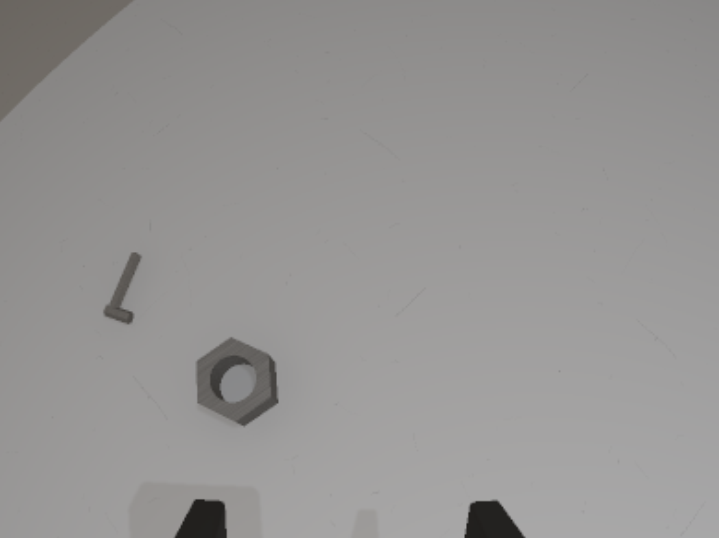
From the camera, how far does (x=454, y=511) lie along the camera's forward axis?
0.220 metres

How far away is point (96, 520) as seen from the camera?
220 mm

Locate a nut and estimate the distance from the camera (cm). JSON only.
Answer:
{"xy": [216, 373], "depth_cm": 23.6}

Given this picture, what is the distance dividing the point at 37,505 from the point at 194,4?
0.324 meters

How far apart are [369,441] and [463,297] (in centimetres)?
7.8

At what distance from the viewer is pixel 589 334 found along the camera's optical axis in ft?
0.810

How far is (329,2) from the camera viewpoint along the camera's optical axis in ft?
1.099

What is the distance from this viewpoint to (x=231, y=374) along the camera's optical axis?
9.68 inches

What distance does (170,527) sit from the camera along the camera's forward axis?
0.720ft

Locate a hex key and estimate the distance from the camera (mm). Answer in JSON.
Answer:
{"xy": [120, 292], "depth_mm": 258}

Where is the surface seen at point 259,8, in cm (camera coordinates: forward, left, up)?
(33.6, 6.3, 17.2)

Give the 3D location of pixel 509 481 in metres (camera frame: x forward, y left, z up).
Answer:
(0.224, -0.066, -0.091)

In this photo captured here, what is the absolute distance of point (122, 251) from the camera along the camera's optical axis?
272 millimetres

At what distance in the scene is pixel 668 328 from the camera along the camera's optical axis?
0.246 metres
